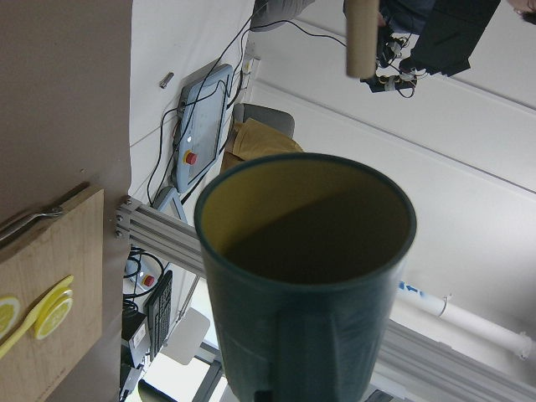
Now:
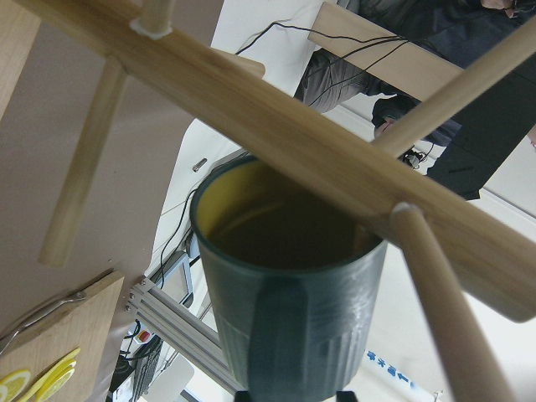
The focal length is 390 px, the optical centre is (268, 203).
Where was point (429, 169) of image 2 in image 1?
[412, 50]
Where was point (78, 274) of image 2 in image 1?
[46, 184]
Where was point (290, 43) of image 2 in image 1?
out of view
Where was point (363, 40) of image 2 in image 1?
out of view
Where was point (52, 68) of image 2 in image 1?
out of view
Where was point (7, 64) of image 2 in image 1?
out of view
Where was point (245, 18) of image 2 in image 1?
out of view
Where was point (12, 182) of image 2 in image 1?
out of view
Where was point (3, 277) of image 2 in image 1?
out of view
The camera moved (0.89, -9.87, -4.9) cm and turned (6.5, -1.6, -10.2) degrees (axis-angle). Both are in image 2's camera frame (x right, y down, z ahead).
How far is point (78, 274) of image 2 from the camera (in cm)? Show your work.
Match in image 1: (46, 184)
Lens distortion: small
With the camera's turn undone = (46, 184) rotated by (-6.5, 1.6, 10.2) degrees = (64, 191)
Disparity in y = 191 − 274 = -83 px
Pixels from centre = 191 − 203 = -12 px
Depth = (focal length × move down − pixels from centre × move ahead) / disparity = (390 × (-9.87) − (-12) × (-4.9)) / (-83) = (-3849.3 − 58.8) / (-83) = -3908.1 / (-83) = 47.1 cm
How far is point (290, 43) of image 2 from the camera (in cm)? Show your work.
Match in image 1: out of view, so can't triangulate
Depth by eye ≈ 90.2 cm
